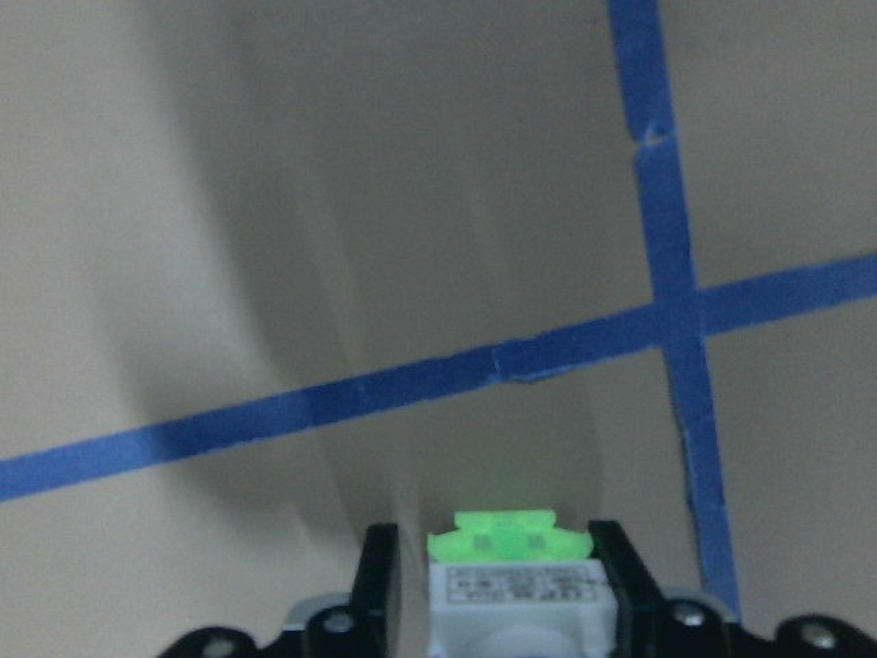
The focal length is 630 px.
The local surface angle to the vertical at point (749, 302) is 90°.
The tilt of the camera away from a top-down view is 14°.
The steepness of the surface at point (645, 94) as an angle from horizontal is 0°.
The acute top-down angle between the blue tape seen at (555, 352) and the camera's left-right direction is 15°.
